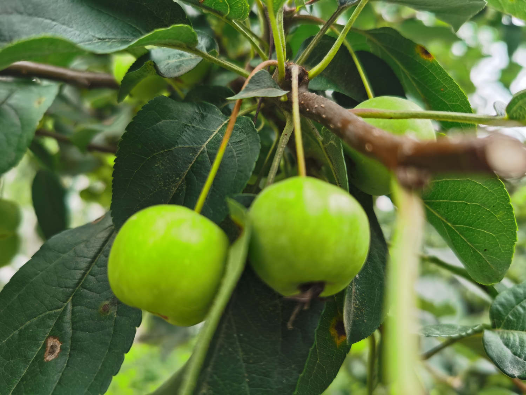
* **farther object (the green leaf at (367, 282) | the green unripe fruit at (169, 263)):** The green leaf
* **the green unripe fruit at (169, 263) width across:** 3 cm
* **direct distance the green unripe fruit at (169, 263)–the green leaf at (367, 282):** 7 cm
